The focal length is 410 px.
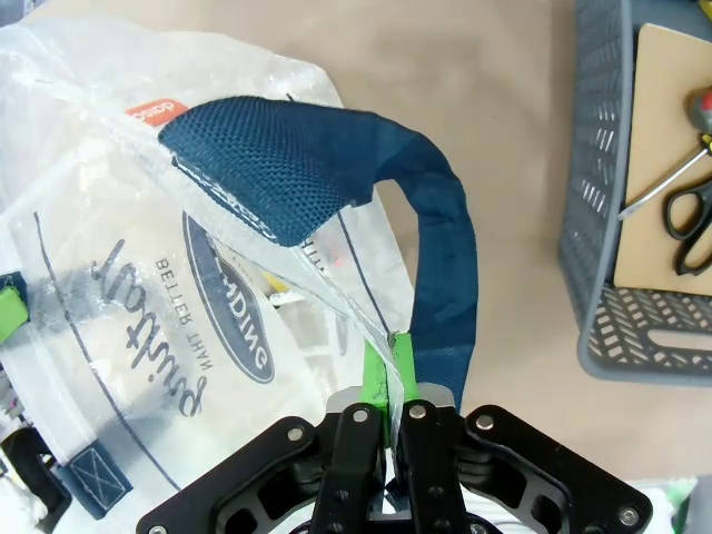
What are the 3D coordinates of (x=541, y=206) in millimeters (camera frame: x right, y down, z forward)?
(147, -56, 285)

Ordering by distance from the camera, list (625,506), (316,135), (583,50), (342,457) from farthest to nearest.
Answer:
(583,50) > (316,135) > (342,457) > (625,506)

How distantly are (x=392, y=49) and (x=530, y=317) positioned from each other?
0.810 feet

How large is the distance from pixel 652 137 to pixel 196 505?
1.131 ft

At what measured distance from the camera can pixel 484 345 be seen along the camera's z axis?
1.101ft

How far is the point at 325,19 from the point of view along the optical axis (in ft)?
0.988

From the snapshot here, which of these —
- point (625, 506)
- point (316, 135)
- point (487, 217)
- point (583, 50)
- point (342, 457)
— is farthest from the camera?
point (487, 217)

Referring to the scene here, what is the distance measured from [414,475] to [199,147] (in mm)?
102

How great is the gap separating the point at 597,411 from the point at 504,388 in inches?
3.76

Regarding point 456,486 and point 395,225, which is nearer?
point 456,486

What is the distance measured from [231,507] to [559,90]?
0.318 m

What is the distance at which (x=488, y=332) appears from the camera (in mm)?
330

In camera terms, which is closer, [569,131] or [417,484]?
[417,484]

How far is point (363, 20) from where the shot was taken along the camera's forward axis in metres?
0.291

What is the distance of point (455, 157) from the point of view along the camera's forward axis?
0.300 m

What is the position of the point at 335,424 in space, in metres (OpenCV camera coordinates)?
(-0.004, 0.041, 0.109)

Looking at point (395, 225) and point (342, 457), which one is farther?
point (395, 225)

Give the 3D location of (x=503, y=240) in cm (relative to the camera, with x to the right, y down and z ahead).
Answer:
(12.2, -3.1, 30.5)

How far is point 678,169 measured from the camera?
9.11 inches

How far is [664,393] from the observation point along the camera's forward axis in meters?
0.281

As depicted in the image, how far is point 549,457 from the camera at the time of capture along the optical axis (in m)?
0.082

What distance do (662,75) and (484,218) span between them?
0.637ft

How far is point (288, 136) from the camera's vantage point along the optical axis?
0.121 metres
